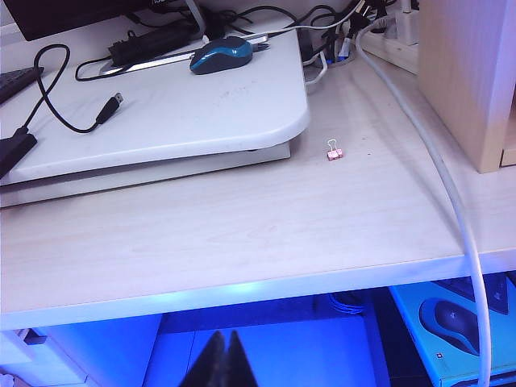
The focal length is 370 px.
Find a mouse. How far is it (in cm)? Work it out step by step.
Position in the image: (228, 52)
Opposite edges: (191, 60), (252, 47)
Size in the image = √((252 - 191)² + (60 - 47)²) = 62 px
Actual size ≈ 9.3 cm
Depth = focal length · actual size / size in the image = 370 · 9.3 / 62 = 55.5 cm
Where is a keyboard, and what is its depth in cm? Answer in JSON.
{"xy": [14, 81], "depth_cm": 73.5}
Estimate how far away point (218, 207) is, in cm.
37.4
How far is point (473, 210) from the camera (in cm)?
29.9
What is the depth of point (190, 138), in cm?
39.1
